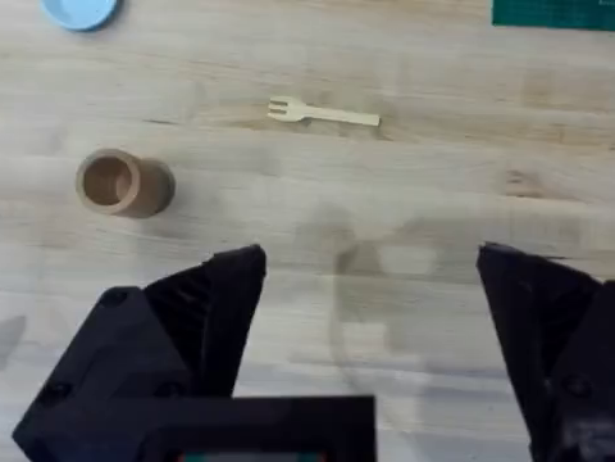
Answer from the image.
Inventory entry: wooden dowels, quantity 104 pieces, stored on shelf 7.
**Question:** I'd like to know the width of the cup at x=124, y=182. Use a full sentence.
**Answer:** The breadth of the cup at x=124, y=182 is about 0.055 m.

**Question:** Could you estimate how far the cup at x=124, y=182 is from the camera? Use a full sentence.
**Answer:** As far as I can tell, the cup at x=124, y=182 is 0.443 m from the camera.

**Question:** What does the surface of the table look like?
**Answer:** It is pale wood with streaky grain lines running across it.

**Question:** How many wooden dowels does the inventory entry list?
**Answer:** The entry lists 104 pieces.

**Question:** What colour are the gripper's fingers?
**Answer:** Black

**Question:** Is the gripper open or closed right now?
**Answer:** Open

